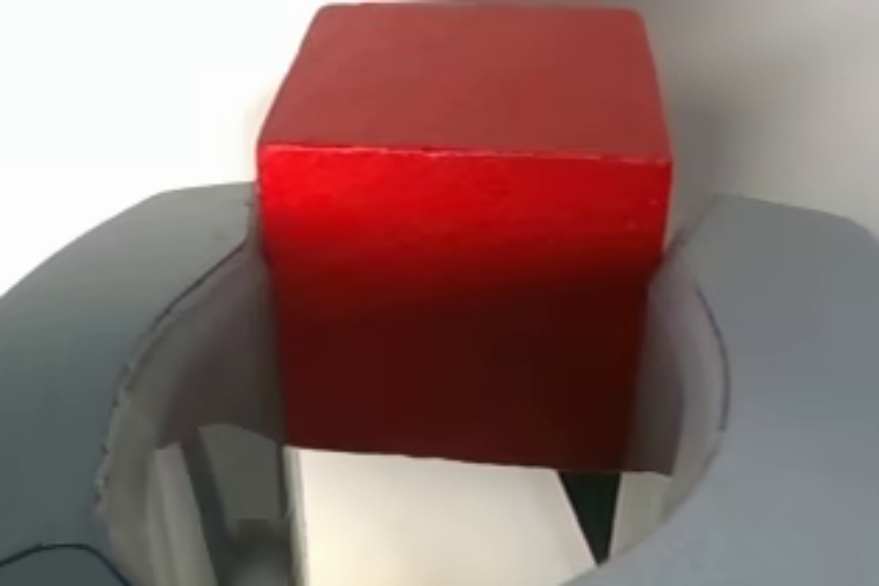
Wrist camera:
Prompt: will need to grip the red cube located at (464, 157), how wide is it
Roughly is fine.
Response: 4cm

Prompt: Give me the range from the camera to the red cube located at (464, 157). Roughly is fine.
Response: 10cm

